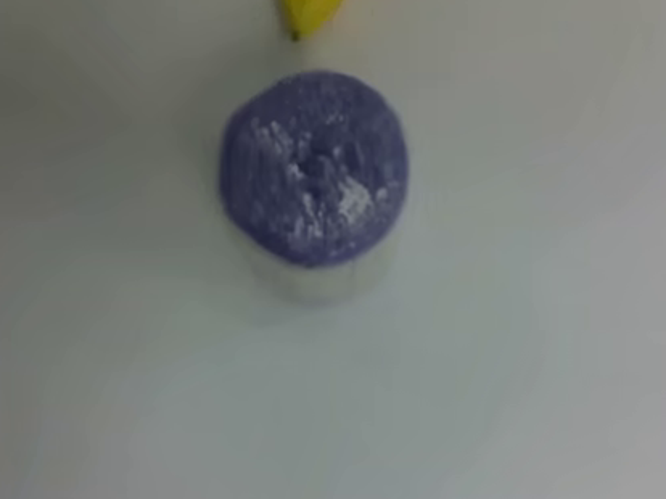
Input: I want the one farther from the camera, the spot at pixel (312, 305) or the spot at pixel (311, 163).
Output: spot at pixel (312, 305)
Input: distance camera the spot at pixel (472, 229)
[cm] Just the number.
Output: 42.6
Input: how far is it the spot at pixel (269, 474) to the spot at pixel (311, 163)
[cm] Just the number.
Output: 15.8
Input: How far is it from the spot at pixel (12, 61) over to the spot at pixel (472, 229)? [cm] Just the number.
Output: 21.1
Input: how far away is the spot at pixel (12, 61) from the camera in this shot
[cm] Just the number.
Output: 44.0
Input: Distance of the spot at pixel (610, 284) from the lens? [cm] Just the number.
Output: 42.2
